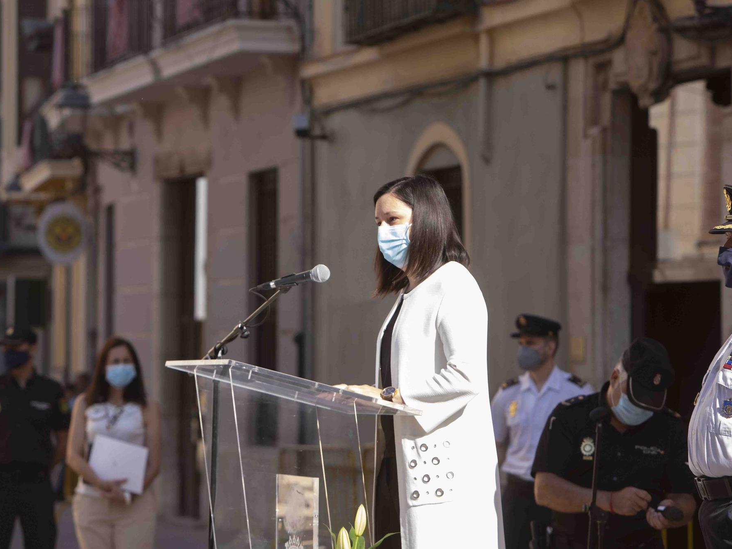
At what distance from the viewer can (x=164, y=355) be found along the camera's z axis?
32.5m

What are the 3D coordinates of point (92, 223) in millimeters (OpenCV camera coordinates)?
(-4063, -758, 39726)

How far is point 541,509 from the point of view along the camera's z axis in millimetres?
15350

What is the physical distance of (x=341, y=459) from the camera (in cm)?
839

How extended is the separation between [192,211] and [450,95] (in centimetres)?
1051

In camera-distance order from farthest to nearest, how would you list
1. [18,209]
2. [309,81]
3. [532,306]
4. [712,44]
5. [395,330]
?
[18,209] → [309,81] → [532,306] → [712,44] → [395,330]

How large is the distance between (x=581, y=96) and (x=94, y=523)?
5.93 metres

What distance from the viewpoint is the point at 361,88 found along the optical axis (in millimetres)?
25734

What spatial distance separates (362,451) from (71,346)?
120 feet

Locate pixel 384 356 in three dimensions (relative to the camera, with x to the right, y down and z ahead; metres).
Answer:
(0.06, 0.26, 8.62)

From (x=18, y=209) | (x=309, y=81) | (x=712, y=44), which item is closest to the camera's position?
(x=712, y=44)

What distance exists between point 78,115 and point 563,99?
54.3 ft

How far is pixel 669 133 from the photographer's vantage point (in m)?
26.5

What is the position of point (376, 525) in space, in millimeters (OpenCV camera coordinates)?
(34, 793, 8453)

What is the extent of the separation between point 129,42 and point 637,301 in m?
14.8

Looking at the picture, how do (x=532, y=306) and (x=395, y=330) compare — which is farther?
(x=532, y=306)

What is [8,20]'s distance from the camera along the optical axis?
189ft

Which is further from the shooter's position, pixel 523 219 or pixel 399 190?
pixel 523 219

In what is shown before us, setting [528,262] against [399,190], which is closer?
[399,190]

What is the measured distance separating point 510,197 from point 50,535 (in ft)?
17.7

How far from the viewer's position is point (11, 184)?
164ft

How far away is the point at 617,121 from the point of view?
19.3m

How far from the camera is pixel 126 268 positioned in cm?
3538
